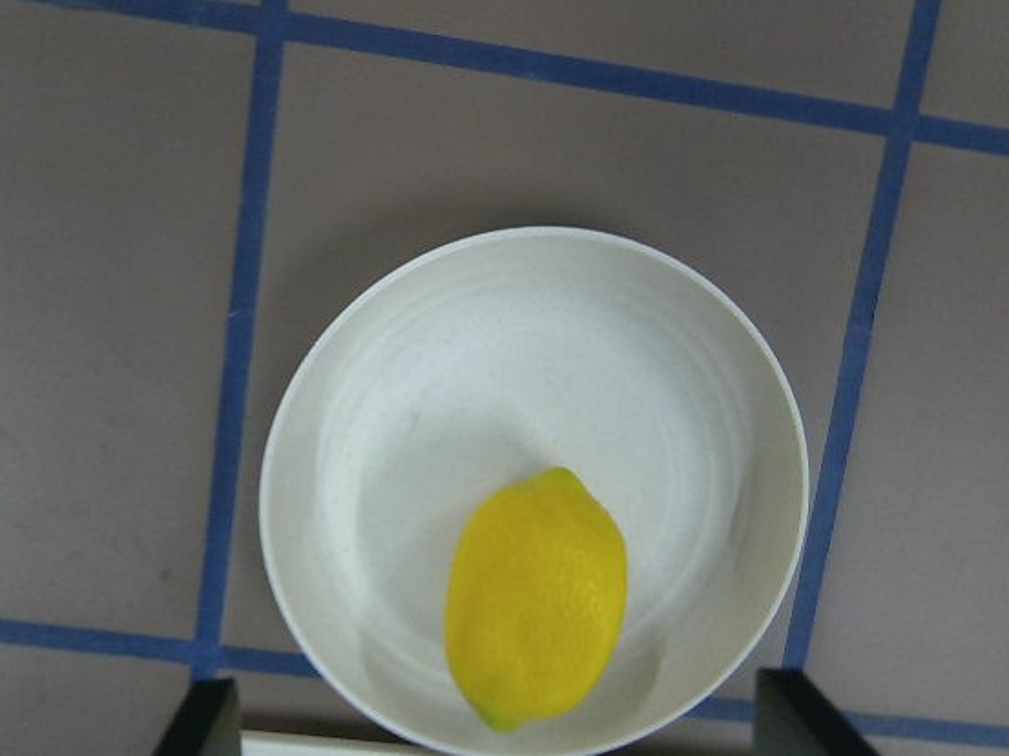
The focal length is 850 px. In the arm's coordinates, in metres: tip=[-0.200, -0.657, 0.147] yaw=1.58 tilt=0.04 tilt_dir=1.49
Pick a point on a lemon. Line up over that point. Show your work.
Lemon: at (537, 601)
Where the gripper would land: (441, 488)
Offset right in the image ≈ 0.027 m
Offset up in the image ≈ -0.026 m
Image right, in the arm's axes = (cos(yaw), sin(yaw)) = (cos(1.58), sin(1.58)) = (-0.009, 1.000)
Image up, in the arm's axes = (-sin(yaw), cos(yaw)) = (-1.000, -0.009)
Move = offset right × image right + offset up × image up = 0.027 × (-0.009, 1.000) + (-0.026) × (-1.000, -0.009) = (0.026, 0.027) m
New position = tip + move = (-0.200, -0.657) + (0.026, 0.027) = (-0.174, -0.630) m
Length of the move = √(0.026² + 0.027²) = 0.037 m
Lined up already (within 0.02 m)? 0.037 ≥ 0.02, so no
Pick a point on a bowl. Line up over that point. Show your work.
Bowl: at (520, 351)
Where the gripper would land: (441, 488)
Offset right in the image ≈ 0.030 m
Offset up in the image ≈ 0.052 m
Image right, in the arm's axes = (cos(yaw), sin(yaw)) = (cos(1.58), sin(1.58)) = (-0.009, 1.000)
Image up, in the arm's axes = (-sin(yaw), cos(yaw)) = (-1.000, -0.009)
Move = offset right × image right + offset up × image up = 0.030 × (-0.009, 1.000) + 0.052 × (-1.000, -0.009) = (-0.052, 0.030) m
New position = tip + move = (-0.200, -0.657) + (-0.052, 0.030) = (-0.252, -0.627) m
Length of the move = √((-0.052)² + 0.030²) = 0.060 m
Lined up already (within 0.02 m)? 0.060 ≥ 0.02, so no
